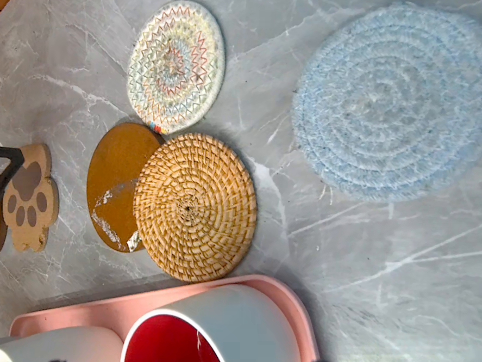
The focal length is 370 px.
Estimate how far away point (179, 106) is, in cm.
30.2
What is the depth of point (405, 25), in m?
0.205
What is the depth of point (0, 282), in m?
0.488
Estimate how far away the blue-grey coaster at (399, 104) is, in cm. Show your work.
Real size ≈ 10.2 cm
Edges: (353, 22), (450, 183)
Size in the image = sqrt((450 - 353)^2 + (183 - 22)^2) = 188 px
Depth = focal length * real size / size in the image = 370 * 10.2 / 188 = 20.1 cm
